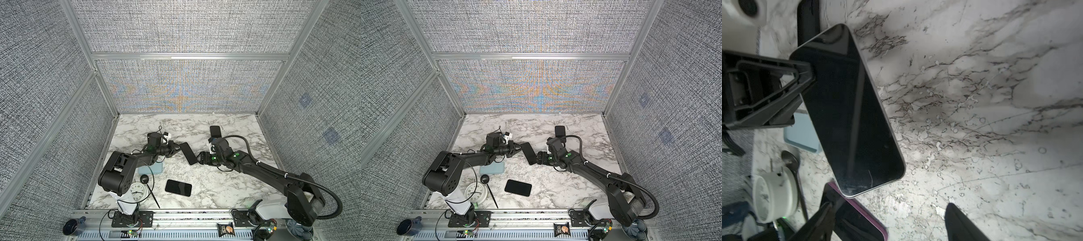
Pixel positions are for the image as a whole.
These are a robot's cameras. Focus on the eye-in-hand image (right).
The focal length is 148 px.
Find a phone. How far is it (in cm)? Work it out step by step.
Location: (851, 110)
Edge pixels: (816, 36), (877, 187)
Span in pixels = √((877 − 816)² + (187 − 36)²) = 163 px
True span ≈ 14.6 cm
Distance = focal length × true span / span in pixels = 148 × 14.6 / 163 = 13.3 cm
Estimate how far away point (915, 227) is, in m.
0.198
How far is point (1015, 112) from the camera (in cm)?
14.5
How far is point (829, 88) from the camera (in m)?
0.143
